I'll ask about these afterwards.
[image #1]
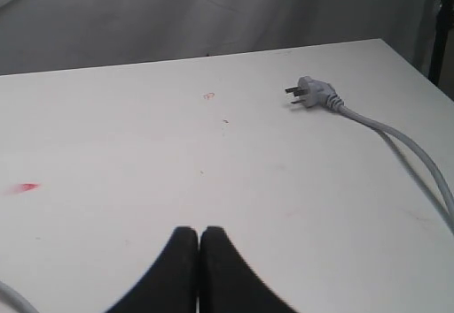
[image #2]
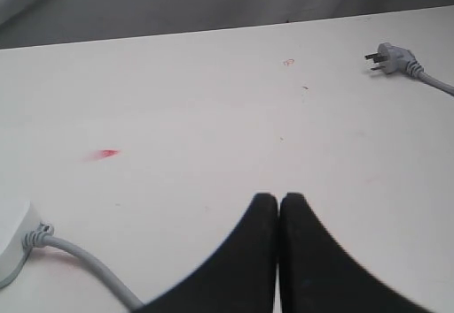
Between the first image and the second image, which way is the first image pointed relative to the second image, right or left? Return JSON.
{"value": "right"}
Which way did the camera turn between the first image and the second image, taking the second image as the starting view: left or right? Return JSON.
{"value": "right"}
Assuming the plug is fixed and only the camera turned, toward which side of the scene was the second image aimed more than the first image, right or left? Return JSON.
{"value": "left"}
